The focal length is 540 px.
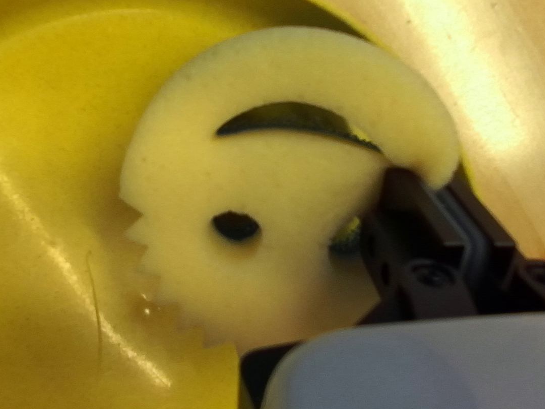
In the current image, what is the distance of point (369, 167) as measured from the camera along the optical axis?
0.150 m

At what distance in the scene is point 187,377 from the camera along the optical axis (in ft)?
0.701

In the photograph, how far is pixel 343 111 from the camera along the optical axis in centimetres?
14.2

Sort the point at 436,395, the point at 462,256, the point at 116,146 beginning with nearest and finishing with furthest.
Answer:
1. the point at 436,395
2. the point at 462,256
3. the point at 116,146

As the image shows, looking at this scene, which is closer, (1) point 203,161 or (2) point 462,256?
(2) point 462,256

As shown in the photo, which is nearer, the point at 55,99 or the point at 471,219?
the point at 471,219

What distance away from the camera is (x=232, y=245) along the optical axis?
0.532 feet

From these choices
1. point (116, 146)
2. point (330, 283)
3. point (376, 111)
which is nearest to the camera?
point (376, 111)

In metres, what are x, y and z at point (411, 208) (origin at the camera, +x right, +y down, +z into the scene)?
(0.034, 0.001, 0.139)

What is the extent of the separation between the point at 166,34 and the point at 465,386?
0.506 feet

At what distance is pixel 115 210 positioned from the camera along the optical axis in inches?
7.68

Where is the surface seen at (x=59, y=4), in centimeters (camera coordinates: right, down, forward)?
(-7.1, -6.7, 17.3)

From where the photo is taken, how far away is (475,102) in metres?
0.219

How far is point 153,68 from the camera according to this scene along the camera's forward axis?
18.8 cm

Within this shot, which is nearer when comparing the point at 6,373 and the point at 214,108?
the point at 214,108

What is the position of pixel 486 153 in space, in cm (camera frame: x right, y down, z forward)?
(8.3, -2.0, 22.4)

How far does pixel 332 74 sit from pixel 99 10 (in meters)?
0.091

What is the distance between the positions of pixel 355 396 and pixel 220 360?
153 mm

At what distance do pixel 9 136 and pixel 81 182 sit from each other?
30mm

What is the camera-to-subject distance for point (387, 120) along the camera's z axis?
14.3 cm

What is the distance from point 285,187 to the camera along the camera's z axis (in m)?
0.153

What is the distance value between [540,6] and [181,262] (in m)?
0.166

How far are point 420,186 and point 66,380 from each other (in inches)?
6.00
